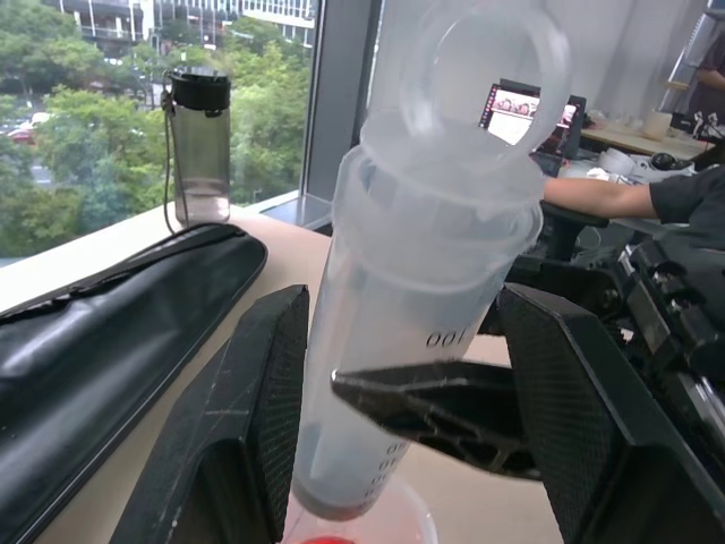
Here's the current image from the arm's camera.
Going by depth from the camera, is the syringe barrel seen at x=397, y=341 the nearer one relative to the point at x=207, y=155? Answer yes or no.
yes
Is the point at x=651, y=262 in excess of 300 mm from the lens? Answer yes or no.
no
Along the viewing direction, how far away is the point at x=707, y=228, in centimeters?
Close to 84.9 cm.
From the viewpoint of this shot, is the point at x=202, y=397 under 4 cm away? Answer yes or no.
no
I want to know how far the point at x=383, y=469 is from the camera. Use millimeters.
That's 141 mm.
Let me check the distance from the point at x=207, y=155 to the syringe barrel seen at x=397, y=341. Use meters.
0.453 m or so.
